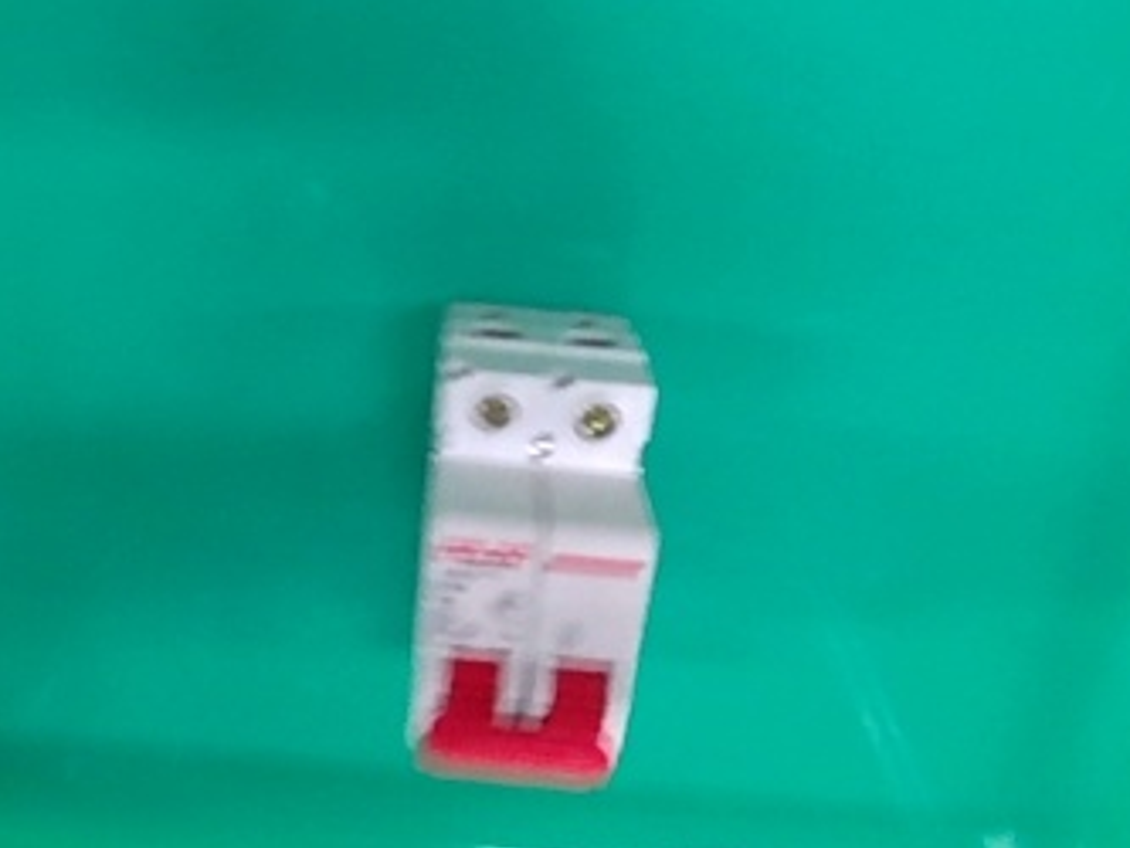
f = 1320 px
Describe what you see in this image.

A white two-pole circuit breaker with a red switch lever and two screw terminals sits on a plain green surface.

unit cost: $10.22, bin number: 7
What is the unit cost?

$10.22

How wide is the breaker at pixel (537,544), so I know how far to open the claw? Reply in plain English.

For the breaker at pixel (537,544), the width is 3.8 cm.

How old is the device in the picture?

Can't tell from the photo.

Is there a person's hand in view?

No, there is no hand in view.

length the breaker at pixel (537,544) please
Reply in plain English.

The length of the breaker at pixel (537,544) is about 8.9 cm.

